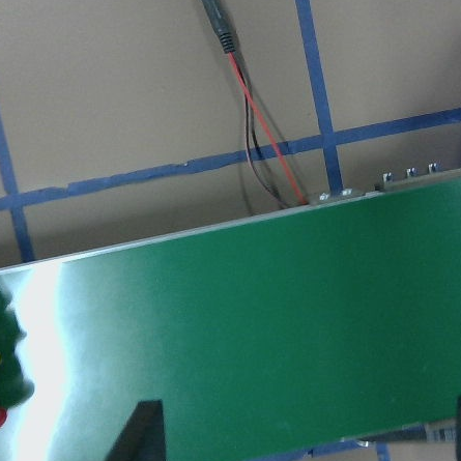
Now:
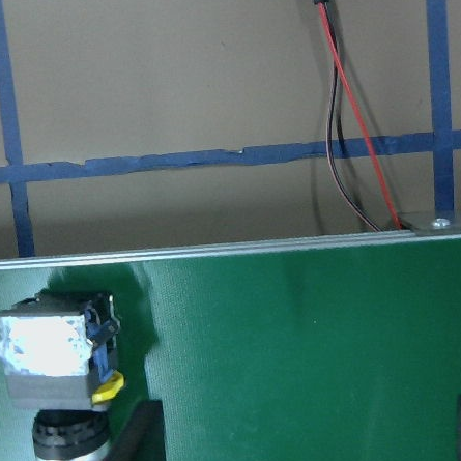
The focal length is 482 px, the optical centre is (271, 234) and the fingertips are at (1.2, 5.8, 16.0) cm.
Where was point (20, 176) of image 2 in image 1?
[17, 202]
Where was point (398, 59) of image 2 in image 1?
[289, 87]
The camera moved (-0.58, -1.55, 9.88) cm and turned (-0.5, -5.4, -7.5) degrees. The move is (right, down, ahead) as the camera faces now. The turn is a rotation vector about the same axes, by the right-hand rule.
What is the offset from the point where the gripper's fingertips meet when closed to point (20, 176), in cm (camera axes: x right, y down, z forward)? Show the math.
In image 1: (17, 202)
Lens distortion: small
With the camera's turn undone = (17, 202) rotated by (0.5, 5.4, 7.5) degrees = (78, 171)
Parallax in x = 78 - 20 = 58 px
Pixels from centre = 78 - 271 = -193 px
Depth = (focal length · move right - pixels from centre · move ahead) / parallax = (482 · (-0.58) - (-193) · 9.88) / 58 = (-279.56 - (-1906.84)) / 58 = 1627.28 / 58 = 28.1 cm
Right of the camera = (x - centre x) · depth / focal length = (20 - 271) · 28.1 / 482 = -14.6 cm
Down from the camera = (y - centre y) · depth / focal length = (176 - 234) · 28.1 / 482 = -3.4 cm
From the fingertips = (right, down, depth) - fingertips = (-14.6, -3.4, 28.1) - (1.2, 5.8, 16.0) = (-15.8, -9.2, 12.1) cm
Would closing now pinch that exact spot? no
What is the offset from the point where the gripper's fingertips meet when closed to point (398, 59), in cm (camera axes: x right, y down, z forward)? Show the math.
In image 1: (289, 87)
Lens distortion: small
With the camera's turn undone = (289, 87) rotated by (0.5, 5.4, 7.5) degrees = (354, 88)
Parallax in x = 354 - 398 = -44 px
Pixels from centre = 354 - 271 = 83 px
Depth = (focal length · move right - pixels from centre · move ahead) / parallax = (482 · (-0.58) - 83 · 9.88) / (-44) = (-279.56 - 820.04) / (-44) = -1099.6 / (-44) = 25.0 cm
Right of the camera = (x - centre x) · depth / focal length = (398 - 271) · 25.0 / 482 = 6.6 cm
Down from the camera = (y - centre y) · depth / focal length = (59 - 234) · 25.0 / 482 = -9.1 cm
From the fingertips = (right, down, depth) - fingertips = (6.6, -9.1, 25.0) - (1.2, 5.8, 16.0) = (5.4, -14.9, 9.0) cm
Would closing now pinch that exact spot? no
